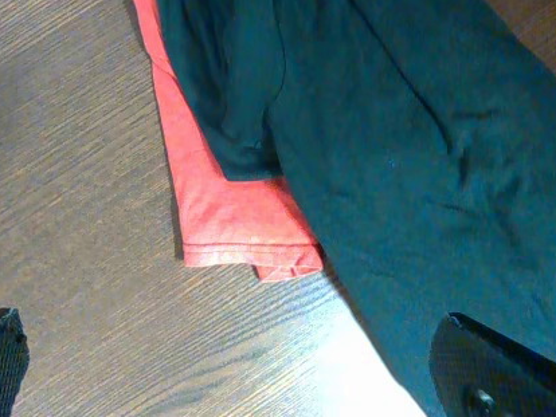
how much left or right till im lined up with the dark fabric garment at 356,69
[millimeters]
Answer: Should be 84 millimeters right.
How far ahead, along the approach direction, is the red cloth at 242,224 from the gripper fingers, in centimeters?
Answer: 18.6 centimeters along the approach axis.
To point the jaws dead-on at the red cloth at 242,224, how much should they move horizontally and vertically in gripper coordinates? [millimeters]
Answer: Move 8 millimeters right and 85 millimeters down.
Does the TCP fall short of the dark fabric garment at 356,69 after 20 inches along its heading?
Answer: no
